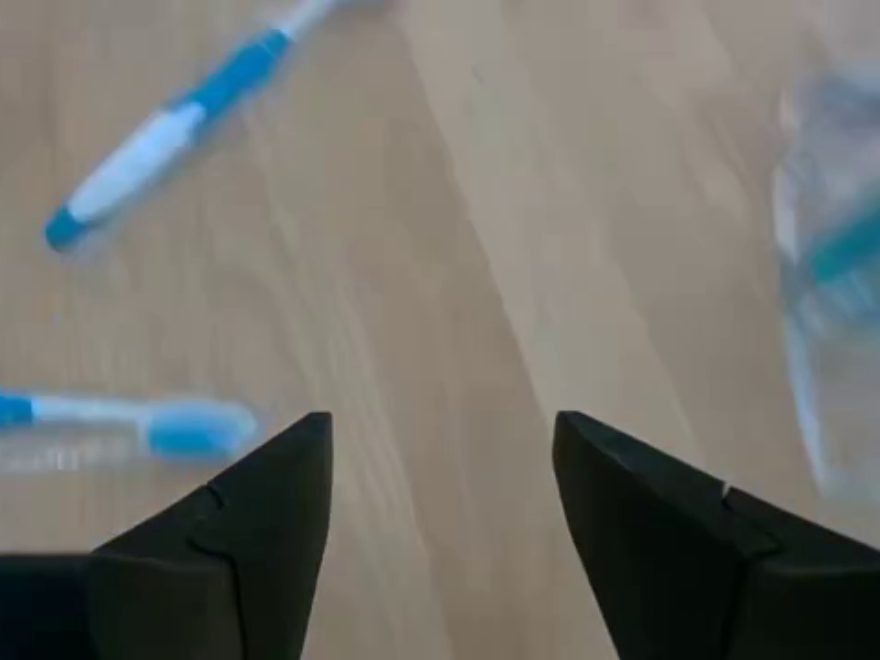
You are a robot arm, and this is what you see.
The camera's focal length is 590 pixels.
how far in front of the tool tip is the toothbrush located at (165, 138), along the approach
Reply in plain English.

Close to 4.8 in.

Would you say the toothbrush located at (165, 138) is left or right of the gripper? Reply in plain English.

Left, judging by the image.

What's the vertical misalignment between the gripper heading and the toothbrush located at (165, 138), seen in the wrist cam? Reply in plain English.

Roughly 1.8 in up.

